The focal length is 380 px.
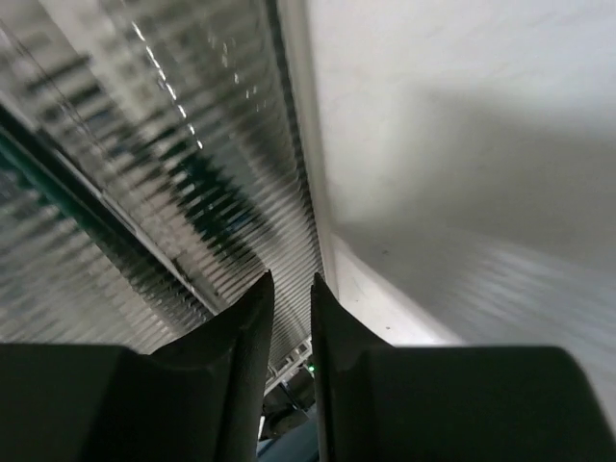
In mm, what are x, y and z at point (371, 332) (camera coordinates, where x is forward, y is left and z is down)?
(86, -14, 22)

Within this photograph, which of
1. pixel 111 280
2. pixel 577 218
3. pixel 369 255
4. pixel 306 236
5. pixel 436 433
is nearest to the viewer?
pixel 436 433

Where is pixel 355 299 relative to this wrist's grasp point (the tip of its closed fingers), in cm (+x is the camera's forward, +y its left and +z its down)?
(4.0, -3.0, 1.5)

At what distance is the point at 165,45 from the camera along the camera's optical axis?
8.8 centimetres

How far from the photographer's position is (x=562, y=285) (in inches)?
3.04

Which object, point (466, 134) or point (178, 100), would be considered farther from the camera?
point (178, 100)

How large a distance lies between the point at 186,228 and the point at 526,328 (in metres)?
0.103

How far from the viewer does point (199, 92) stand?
0.325 feet

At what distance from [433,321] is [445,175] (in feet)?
0.220

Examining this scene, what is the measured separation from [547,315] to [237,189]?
0.312 feet

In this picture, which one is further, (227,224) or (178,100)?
(227,224)

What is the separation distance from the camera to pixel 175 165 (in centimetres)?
10.8

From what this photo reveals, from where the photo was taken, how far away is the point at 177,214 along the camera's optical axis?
0.118 m

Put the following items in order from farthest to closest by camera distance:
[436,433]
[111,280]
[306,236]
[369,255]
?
1. [306,236]
2. [369,255]
3. [111,280]
4. [436,433]

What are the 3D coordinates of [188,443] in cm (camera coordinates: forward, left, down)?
(5.0, 1.6, 2.8)

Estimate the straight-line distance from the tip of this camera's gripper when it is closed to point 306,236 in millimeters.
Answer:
25

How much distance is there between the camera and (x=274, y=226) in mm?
149

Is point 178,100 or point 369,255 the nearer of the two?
point 178,100

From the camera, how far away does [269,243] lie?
0.504 ft

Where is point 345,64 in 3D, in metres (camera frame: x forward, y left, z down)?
(0.093, -0.009, -0.043)

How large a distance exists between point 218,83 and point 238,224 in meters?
0.052

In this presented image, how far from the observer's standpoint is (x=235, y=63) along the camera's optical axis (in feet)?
0.328

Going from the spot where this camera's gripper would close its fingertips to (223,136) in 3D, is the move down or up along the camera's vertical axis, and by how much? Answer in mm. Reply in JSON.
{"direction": "up", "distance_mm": 46}

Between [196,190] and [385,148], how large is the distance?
58mm

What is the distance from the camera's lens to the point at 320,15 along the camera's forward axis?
9.0cm

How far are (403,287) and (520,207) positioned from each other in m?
0.068

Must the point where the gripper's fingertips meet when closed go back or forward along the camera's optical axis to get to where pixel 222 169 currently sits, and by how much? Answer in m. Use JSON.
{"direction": "back", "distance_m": 0.031}
